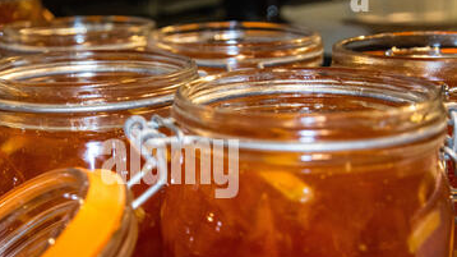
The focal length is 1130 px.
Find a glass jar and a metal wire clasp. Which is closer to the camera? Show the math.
Glass jar: at (312, 215), depth ≈ 40.0 cm
Metal wire clasp: at (151, 150), depth ≈ 44.8 cm
Depths: 40.0 < 44.8
Answer: glass jar
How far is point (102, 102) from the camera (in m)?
0.467
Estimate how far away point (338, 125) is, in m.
0.395
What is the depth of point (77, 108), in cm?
46.6
